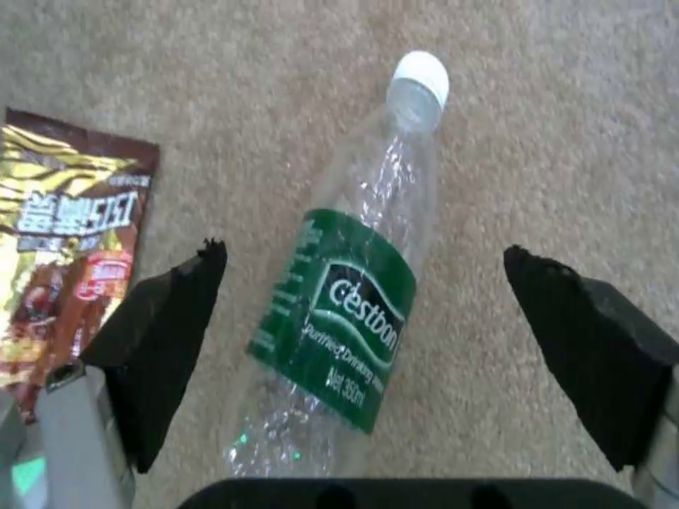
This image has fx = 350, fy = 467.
What's the range from the camera to the surface at (653,25) (m)?

0.236 meters

What's the range from the camera to the surface at (72,126) (m)?

0.203 meters

What's the range from the camera to the surface at (25,180) (m)?

0.188 meters

What's the range from the camera to the surface at (110,71) (m)?

0.215 meters

What's the range from the camera to the surface at (598,196) (m)?

0.209 meters

